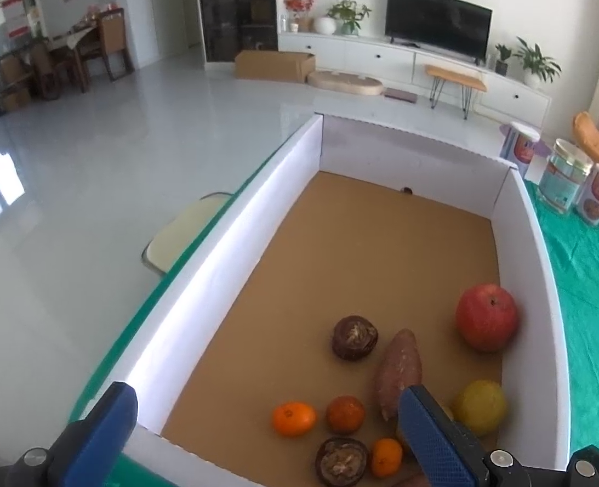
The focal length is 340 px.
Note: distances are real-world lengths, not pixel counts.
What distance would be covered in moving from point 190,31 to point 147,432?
200.16 inches

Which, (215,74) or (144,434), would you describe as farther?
(215,74)

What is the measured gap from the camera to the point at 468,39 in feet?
7.25

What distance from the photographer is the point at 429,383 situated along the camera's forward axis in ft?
0.93

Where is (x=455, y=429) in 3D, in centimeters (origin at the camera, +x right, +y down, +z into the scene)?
(4.5, 4.9, 7.7)

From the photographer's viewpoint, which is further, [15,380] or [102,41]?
[102,41]

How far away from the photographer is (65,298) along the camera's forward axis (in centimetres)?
100.2

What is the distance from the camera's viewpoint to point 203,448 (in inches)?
9.05

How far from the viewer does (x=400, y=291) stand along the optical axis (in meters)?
0.36

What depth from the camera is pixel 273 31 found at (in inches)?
106.65

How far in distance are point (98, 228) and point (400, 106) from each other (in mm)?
2193

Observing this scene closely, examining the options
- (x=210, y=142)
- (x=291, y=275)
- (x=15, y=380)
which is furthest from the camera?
(x=210, y=142)

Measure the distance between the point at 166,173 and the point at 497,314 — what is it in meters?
1.62

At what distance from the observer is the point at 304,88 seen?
2.55 m

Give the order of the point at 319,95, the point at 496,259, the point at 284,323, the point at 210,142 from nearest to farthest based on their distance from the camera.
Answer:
the point at 284,323
the point at 496,259
the point at 210,142
the point at 319,95

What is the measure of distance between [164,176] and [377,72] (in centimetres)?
203.1

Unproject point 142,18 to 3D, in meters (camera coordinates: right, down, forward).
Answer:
(-1.796, -2.884, 3.187)

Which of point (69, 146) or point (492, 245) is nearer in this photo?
point (492, 245)

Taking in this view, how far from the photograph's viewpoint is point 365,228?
1.435 feet

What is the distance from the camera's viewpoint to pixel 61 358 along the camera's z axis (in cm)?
82.4

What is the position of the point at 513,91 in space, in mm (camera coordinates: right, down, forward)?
(1794, -1320, 2207)

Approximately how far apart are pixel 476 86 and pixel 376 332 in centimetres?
260.0

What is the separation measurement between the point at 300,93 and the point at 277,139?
0.85 meters
